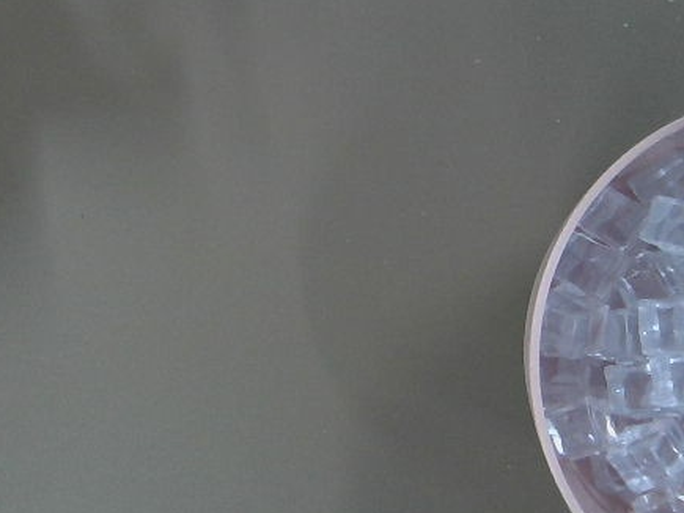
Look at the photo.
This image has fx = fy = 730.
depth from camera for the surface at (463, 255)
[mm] About 369 millimeters
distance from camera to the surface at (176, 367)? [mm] About 366 millimeters
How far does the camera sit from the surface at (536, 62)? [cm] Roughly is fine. About 37 centimeters
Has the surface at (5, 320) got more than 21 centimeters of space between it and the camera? Yes
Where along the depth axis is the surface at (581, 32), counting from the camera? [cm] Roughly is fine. About 37 centimeters
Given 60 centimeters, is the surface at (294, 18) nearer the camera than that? Yes
